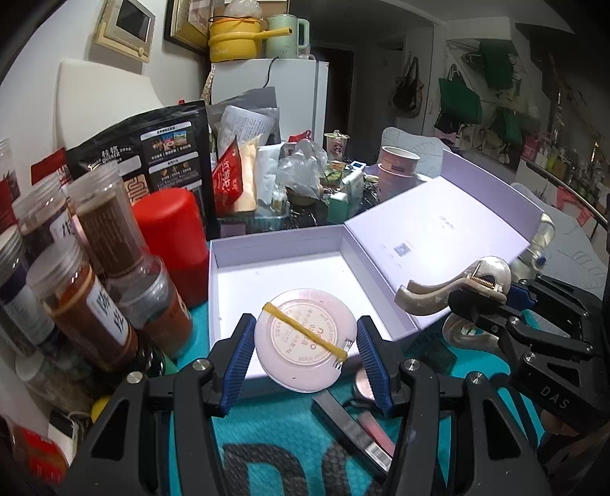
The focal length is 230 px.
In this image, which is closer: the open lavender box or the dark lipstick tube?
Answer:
the dark lipstick tube
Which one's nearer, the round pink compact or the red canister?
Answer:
the round pink compact
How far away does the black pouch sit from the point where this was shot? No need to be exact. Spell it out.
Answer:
twenty-seven centimetres
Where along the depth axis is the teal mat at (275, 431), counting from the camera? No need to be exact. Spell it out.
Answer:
nineteen centimetres
